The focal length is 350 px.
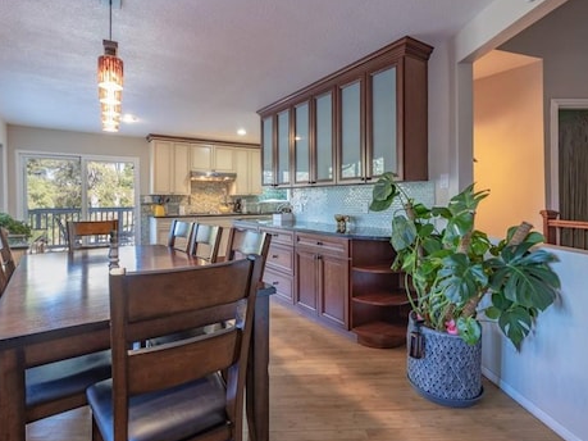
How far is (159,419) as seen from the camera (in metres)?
1.07

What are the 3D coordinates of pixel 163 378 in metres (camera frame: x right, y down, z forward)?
(-0.36, 0.43, 0.98)

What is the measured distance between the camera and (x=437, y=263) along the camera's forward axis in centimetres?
197

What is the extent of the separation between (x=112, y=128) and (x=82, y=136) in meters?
4.37

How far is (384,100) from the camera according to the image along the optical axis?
111 inches

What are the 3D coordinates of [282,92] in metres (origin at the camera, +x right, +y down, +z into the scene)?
(-0.13, -1.43, 3.81)

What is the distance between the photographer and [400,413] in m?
1.94

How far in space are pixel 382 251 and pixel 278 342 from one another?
3.70 ft

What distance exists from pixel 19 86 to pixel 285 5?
308 cm

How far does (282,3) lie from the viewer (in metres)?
2.01

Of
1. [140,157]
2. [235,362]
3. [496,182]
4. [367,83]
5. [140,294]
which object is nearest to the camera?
[140,294]

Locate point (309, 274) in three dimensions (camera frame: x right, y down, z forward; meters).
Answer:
(0.14, 0.50, 3.30)

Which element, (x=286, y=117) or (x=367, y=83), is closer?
(x=367, y=83)

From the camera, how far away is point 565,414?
1.74 meters

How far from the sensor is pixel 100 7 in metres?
1.98

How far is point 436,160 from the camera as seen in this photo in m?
2.76

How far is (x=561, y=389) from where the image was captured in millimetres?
1764

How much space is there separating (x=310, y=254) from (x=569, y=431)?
6.66 ft

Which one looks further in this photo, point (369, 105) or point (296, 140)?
point (296, 140)

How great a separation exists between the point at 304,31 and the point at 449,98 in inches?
47.2

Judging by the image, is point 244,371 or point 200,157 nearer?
point 244,371

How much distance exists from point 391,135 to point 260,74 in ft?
4.52

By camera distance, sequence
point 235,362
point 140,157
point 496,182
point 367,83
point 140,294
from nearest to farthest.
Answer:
point 140,294
point 235,362
point 367,83
point 496,182
point 140,157
